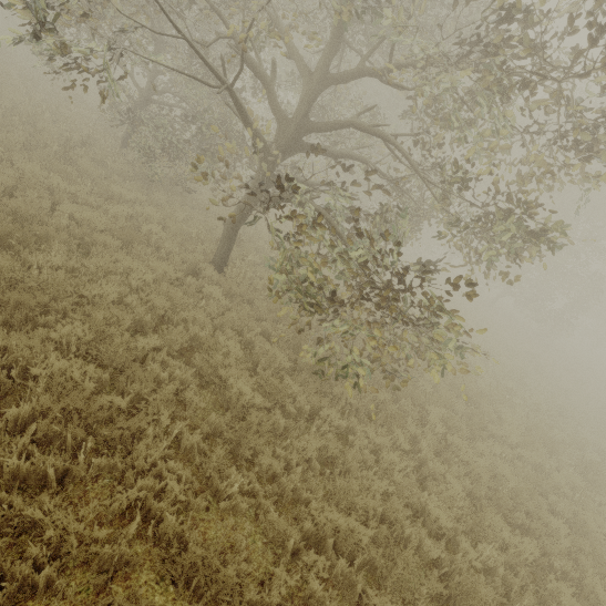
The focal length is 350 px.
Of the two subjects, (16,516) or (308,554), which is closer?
(16,516)

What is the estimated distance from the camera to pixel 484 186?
26.0 m

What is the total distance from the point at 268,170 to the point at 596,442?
15.0m

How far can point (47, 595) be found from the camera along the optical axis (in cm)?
316

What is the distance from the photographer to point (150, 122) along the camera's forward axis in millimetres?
12883

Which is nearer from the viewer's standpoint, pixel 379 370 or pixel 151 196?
pixel 379 370

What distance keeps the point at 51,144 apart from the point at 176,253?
5523mm

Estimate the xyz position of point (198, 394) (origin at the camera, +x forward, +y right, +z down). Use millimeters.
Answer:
(5615, -1607, 1430)

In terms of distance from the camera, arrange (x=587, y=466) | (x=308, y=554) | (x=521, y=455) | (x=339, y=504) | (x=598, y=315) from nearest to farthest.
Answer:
(x=308, y=554) < (x=339, y=504) < (x=521, y=455) < (x=587, y=466) < (x=598, y=315)

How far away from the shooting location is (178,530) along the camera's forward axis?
12.4ft

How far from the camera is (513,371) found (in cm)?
1484

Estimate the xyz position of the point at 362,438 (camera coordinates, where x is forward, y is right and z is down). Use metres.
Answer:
(6.54, 1.12, 2.51)

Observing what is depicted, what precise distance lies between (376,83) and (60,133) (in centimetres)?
1600

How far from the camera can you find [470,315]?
70.4 feet

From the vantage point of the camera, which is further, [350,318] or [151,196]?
[151,196]

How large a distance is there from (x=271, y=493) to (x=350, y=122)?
284 inches

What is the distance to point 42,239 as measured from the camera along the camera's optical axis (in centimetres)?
710

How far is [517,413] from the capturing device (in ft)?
36.7

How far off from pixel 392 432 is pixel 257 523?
3.54 m

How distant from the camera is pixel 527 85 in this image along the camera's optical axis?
4992mm

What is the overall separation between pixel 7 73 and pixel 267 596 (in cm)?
2063

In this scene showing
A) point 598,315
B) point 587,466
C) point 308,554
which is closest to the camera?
point 308,554

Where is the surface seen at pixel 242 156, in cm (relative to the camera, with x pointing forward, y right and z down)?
(1290, -217, -528)
